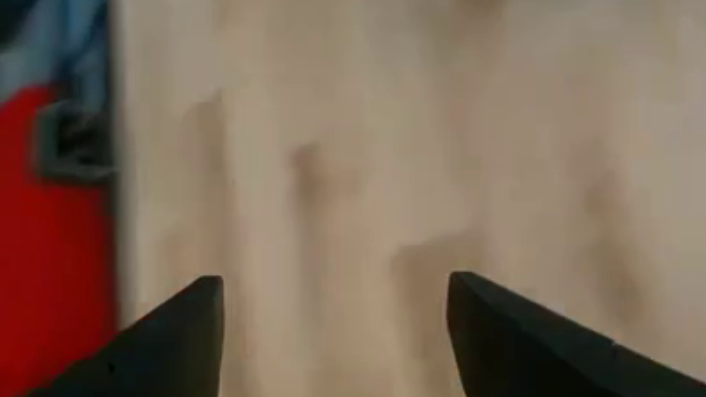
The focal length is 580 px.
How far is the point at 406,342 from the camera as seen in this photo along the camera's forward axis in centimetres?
23.5

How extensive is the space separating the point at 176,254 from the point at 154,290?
0.027 metres

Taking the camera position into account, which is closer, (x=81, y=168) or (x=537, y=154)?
(x=537, y=154)

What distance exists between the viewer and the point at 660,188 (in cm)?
19.5

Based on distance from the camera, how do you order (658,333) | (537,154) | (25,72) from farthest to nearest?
(25,72)
(537,154)
(658,333)

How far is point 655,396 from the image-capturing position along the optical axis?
6.4 centimetres

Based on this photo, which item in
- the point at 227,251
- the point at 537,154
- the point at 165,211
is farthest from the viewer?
the point at 165,211

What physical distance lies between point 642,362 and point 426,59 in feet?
0.649

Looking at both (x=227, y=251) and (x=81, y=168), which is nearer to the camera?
(x=227, y=251)

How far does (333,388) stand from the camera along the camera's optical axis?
0.250m

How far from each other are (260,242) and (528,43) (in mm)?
153

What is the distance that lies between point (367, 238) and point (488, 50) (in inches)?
3.63

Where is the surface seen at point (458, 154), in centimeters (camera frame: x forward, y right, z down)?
(23.7, 4.2, -1.8)

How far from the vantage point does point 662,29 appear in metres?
0.204

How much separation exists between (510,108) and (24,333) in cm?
56.1

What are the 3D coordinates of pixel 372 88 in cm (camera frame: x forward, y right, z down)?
(26.8, 0.8, -5.1)

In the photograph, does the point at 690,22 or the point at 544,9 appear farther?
the point at 544,9

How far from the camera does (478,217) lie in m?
0.228

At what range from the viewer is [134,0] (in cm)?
40.2

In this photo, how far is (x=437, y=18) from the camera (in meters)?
0.254

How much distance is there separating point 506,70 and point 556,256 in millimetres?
75

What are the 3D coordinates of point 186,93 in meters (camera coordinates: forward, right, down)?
(0.347, -0.103, -0.065)

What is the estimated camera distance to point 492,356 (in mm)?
89
